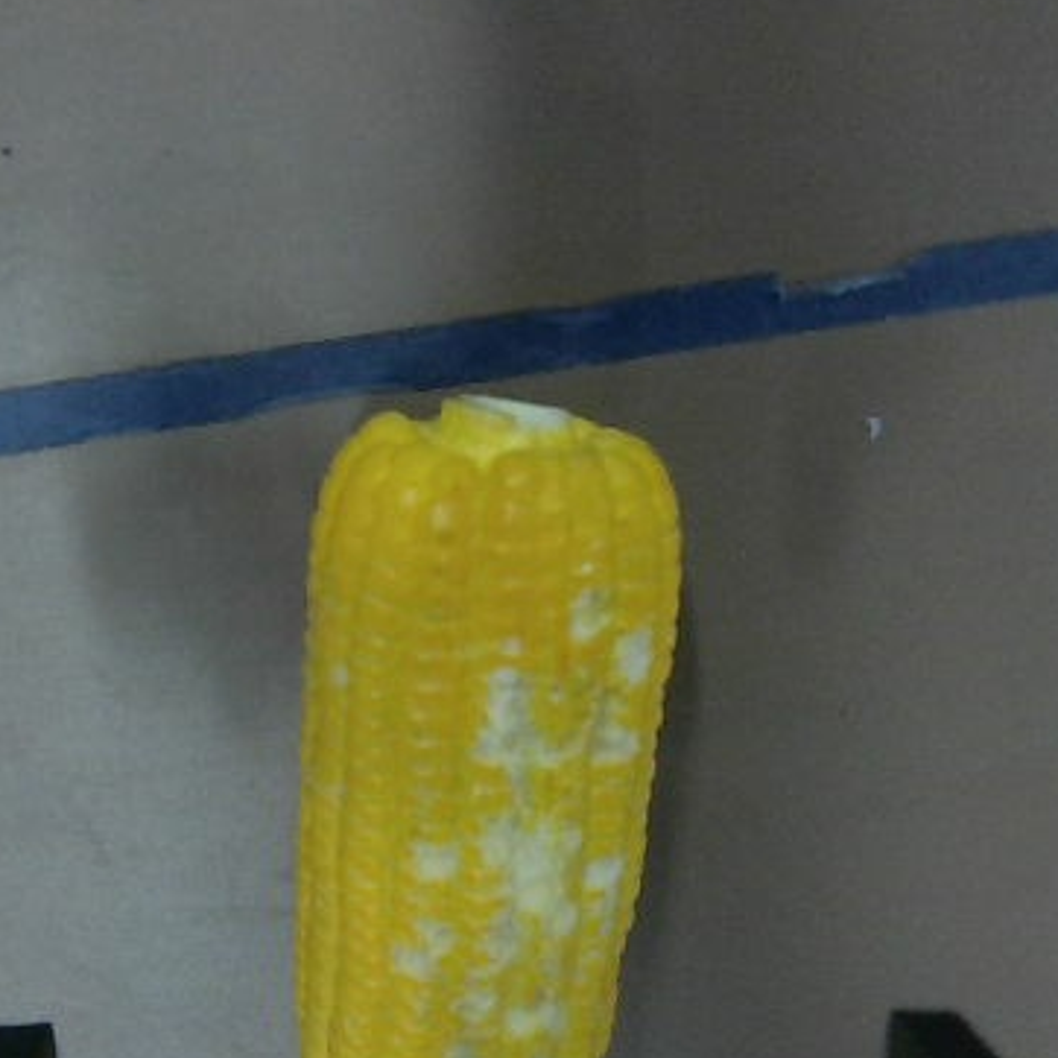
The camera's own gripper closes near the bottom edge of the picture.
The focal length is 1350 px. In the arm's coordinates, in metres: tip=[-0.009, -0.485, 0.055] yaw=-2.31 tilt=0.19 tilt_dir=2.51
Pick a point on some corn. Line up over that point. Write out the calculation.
Corn: at (495, 562)
Spot straight below the gripper: (445, 952)
Gap right in the picture ≈ 0.006 m
Gap up in the picture ≈ 0.053 m
Picture right, in the arm's axes = (cos(yaw), sin(yaw)) = (cos(-2.31), sin(-2.31)) = (-0.674, -0.739)
Picture up, in the arm's axes = (-sin(yaw), cos(yaw)) = (0.739, -0.674)
Move = gap right * picture right + gap up * picture up = 0.006 * (-0.674, -0.739) + 0.053 * (0.739, -0.674) = (0.035, -0.040) m
Goal = tip + move = (-0.009, -0.485) + (0.035, -0.040) = (0.026, -0.525) m
Length of the move = sqrt(0.035^2 + (-0.040)^2) = 0.053 m
Already lined up (within 0.02 m)? 0.053 >= 0.02, so no
